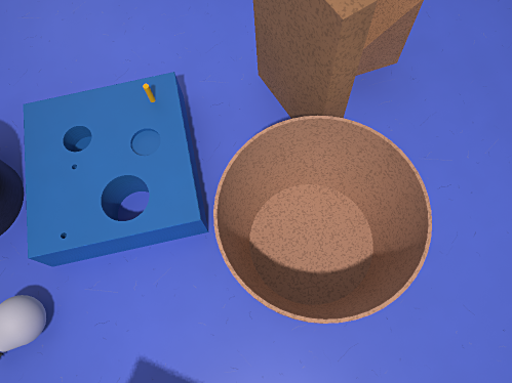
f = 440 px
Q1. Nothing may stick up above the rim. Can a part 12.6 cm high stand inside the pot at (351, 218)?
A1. no

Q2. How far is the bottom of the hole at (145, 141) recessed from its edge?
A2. 0.4 cm

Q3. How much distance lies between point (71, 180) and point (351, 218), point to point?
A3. 22.5 cm

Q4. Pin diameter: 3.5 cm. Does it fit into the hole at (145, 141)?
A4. no

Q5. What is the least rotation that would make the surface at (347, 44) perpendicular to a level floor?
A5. 0°

